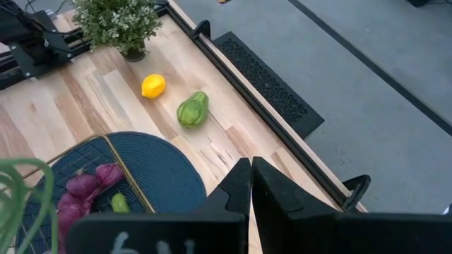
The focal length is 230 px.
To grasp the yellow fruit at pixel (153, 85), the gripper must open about 62 millimetres.
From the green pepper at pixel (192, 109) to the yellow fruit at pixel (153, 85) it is 128 millimetres.
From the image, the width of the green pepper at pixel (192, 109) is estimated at 66 millimetres.
